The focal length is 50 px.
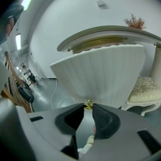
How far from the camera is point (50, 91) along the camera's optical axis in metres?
1.360

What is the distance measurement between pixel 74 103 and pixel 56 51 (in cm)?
120.4

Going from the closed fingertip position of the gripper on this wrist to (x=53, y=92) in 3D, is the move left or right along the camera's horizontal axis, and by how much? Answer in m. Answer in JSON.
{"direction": "left", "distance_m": 0.763}

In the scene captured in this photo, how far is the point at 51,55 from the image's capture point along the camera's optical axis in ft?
3.812

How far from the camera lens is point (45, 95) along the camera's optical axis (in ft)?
4.251

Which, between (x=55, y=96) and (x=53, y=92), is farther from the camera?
(x=53, y=92)

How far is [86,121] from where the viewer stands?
0.522 metres

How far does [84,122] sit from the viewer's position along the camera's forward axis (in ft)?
1.710

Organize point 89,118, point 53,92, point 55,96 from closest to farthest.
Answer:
point 89,118, point 55,96, point 53,92

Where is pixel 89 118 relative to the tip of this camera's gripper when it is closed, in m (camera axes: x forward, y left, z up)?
(0.434, -0.091, -0.464)

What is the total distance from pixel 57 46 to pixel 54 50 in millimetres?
161

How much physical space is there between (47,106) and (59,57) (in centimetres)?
117.2

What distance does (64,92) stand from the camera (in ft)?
3.579

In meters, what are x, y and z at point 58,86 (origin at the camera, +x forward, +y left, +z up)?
(1.421, 0.685, -0.168)

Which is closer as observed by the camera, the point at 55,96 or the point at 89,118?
the point at 89,118

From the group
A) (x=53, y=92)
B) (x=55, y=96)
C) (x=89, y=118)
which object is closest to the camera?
(x=89, y=118)

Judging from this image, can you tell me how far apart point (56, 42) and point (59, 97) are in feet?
3.971

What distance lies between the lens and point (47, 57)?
4.404 feet

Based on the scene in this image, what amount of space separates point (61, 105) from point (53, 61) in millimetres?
1211

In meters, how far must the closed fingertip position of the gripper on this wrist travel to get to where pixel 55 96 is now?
1.212

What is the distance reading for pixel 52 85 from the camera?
1.596 metres

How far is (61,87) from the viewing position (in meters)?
1.295

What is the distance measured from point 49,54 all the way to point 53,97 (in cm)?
119.3

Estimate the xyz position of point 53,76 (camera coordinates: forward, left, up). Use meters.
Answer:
(1.878, 1.104, 0.158)

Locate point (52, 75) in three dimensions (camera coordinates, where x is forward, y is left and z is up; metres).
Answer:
(1.874, 1.163, 0.210)
